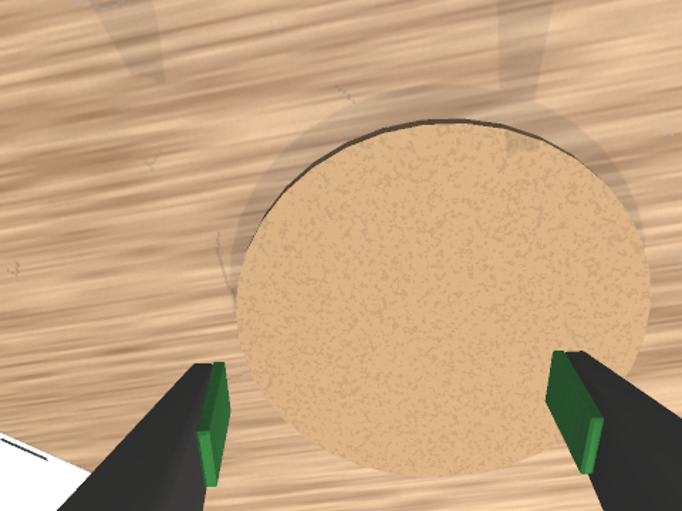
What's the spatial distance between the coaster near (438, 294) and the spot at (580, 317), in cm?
3.1
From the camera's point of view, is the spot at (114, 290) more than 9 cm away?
yes
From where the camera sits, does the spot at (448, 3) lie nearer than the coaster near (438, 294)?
yes
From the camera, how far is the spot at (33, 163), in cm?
13.1
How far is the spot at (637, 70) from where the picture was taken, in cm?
11.9
